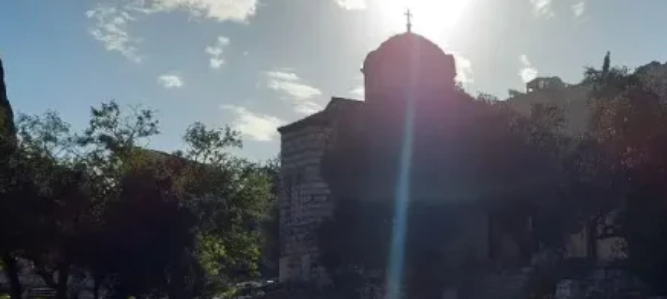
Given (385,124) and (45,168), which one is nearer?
(45,168)

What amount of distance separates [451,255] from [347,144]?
6717 millimetres

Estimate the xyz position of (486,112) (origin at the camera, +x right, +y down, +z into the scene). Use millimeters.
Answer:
(5268, -1292, 32200)

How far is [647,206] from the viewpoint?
2036 cm

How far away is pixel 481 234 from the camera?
3152 centimetres

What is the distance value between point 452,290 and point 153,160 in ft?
35.1

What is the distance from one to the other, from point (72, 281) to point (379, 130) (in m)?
12.9

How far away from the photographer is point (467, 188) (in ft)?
103

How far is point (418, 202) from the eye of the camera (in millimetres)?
31616

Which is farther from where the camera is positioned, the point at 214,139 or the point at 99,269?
the point at 214,139

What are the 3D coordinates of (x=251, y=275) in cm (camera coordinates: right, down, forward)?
(-423, 653, 4889)

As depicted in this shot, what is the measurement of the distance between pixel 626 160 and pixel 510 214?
34.2 ft

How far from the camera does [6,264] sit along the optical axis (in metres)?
29.0

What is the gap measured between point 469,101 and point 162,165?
10.9 m

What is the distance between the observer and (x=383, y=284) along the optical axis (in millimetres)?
30211

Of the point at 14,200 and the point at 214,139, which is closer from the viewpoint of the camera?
the point at 14,200

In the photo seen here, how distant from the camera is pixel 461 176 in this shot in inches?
1246

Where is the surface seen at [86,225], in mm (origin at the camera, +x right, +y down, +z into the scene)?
(-7374, 2285, 28818)

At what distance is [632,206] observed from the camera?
20752 millimetres

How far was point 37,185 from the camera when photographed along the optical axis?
1092 inches

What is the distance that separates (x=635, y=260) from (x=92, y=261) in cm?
1622
